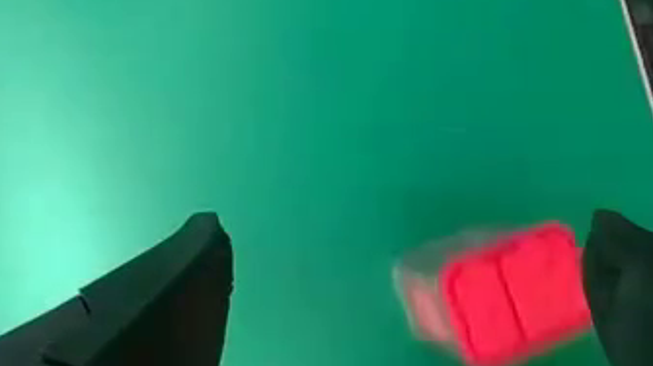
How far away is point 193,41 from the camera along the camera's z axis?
0.35 m

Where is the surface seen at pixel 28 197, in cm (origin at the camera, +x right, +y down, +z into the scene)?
(-15.2, 0.7, 32.7)

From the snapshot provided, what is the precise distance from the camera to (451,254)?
1.122 feet

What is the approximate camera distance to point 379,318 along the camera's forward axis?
1.153ft

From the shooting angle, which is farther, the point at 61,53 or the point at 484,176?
the point at 484,176

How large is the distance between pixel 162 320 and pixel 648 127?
15.19 inches

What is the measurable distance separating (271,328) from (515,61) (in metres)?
0.21

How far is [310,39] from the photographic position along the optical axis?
0.36 m

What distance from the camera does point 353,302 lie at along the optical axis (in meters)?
0.35

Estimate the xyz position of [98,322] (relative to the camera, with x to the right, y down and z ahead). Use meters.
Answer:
(-0.024, 0.015, 0.069)

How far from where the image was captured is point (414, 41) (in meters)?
0.37

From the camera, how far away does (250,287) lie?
1.121 feet

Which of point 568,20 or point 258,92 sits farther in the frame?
point 568,20

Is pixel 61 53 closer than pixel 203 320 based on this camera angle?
No

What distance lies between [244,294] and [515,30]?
224 mm

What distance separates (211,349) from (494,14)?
0.33 meters

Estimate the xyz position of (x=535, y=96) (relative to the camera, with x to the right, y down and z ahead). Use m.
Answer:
(0.127, -0.053, 0.376)

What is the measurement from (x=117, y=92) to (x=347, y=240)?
14.8cm

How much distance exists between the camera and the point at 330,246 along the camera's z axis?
350mm

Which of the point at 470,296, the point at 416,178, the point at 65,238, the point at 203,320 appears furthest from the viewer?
the point at 416,178

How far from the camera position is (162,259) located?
87 mm

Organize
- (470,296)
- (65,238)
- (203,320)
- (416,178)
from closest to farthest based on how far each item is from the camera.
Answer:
1. (203,320)
2. (470,296)
3. (65,238)
4. (416,178)

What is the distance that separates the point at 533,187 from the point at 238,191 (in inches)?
6.77
